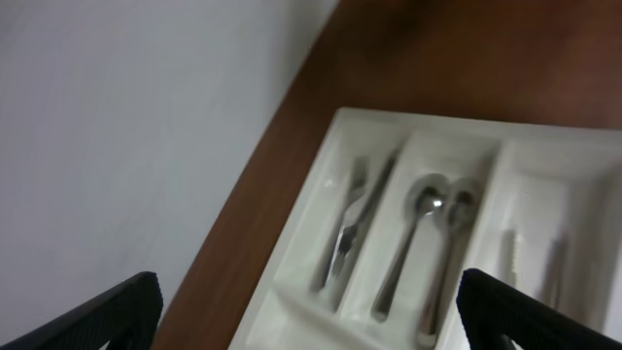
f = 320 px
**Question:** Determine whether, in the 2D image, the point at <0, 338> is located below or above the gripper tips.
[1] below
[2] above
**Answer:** [1]

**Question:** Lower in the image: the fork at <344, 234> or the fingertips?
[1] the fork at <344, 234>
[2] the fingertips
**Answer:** [2]

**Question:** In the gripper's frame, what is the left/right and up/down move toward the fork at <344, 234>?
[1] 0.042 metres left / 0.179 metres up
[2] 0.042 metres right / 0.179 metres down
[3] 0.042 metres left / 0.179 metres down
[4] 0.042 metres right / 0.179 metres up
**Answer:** [2]

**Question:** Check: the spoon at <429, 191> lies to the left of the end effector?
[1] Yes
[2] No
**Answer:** [2]

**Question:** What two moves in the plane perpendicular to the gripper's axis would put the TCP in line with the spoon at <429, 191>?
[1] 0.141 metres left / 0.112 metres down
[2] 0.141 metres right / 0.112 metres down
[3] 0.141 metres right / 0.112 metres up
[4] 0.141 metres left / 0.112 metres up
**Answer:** [2]

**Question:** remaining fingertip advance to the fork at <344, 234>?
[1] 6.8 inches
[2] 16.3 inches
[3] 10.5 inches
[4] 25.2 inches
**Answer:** [3]

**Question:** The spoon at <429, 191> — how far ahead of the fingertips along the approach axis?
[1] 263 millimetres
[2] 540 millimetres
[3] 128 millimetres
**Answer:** [1]

